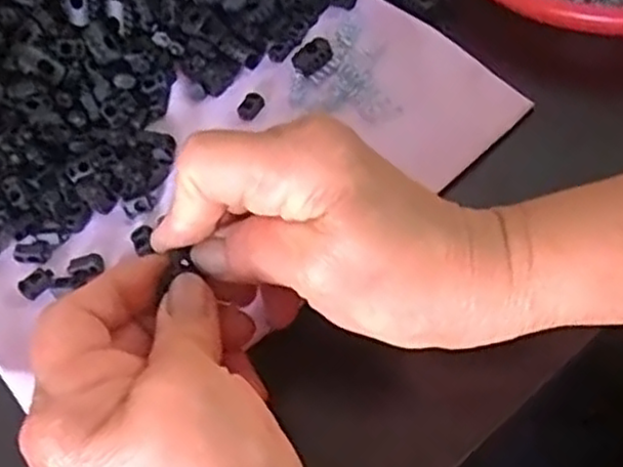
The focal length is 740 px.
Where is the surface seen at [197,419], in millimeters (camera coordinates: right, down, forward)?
(-33, 54, 216)

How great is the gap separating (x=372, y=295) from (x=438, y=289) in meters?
0.021

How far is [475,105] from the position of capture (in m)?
0.353

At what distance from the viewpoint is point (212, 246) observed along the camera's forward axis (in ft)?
0.899

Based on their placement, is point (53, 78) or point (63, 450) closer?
point (63, 450)

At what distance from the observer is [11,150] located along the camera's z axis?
353 millimetres

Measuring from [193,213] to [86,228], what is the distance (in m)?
0.115

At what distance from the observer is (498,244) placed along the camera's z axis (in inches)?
9.63

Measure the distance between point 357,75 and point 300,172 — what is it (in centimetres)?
16.1

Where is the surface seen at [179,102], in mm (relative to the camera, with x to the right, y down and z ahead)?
(-68, -67, 386)

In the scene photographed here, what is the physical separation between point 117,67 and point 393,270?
0.728ft

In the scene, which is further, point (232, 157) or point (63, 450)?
point (232, 157)

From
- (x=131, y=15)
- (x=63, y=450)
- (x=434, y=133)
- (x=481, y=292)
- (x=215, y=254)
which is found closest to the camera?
(x=63, y=450)

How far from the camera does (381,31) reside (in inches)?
15.31

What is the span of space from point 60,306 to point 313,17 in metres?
0.225

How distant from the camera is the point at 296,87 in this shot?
1.245ft

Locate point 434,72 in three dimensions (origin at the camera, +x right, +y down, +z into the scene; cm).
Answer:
(6.2, -8.1, 36.7)

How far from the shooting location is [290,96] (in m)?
0.378

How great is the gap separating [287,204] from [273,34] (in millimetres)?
190

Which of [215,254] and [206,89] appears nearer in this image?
[215,254]

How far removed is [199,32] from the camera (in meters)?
0.388

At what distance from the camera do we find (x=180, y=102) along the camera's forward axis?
0.386 m

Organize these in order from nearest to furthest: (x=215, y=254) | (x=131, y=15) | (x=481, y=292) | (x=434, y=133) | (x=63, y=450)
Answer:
(x=63, y=450)
(x=481, y=292)
(x=215, y=254)
(x=434, y=133)
(x=131, y=15)
